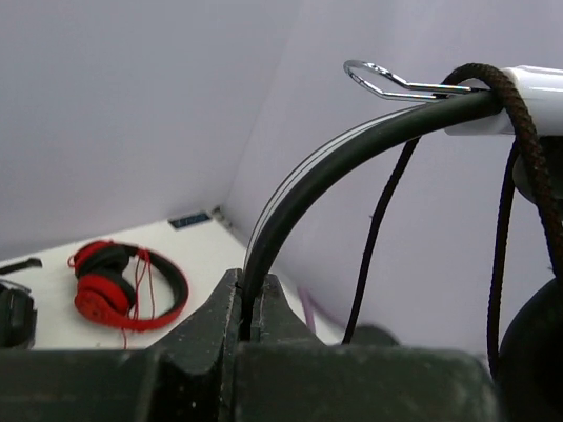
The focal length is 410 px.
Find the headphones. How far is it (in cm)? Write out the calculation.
Position in the image: (104, 299)
Edge pixels: (77, 278), (187, 298)
Apparent size = √((187 − 77)² + (298 − 278)²) = 112 px
True size ≈ 17.8 cm
Distance from the camera = focal length × true size / apparent size = 410 × 17.8 / 112 = 65.2 cm
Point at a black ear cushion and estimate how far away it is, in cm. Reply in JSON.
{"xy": [535, 379], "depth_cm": 15.8}
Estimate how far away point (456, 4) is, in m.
0.61
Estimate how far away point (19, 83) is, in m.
0.52
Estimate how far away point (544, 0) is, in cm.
54.8
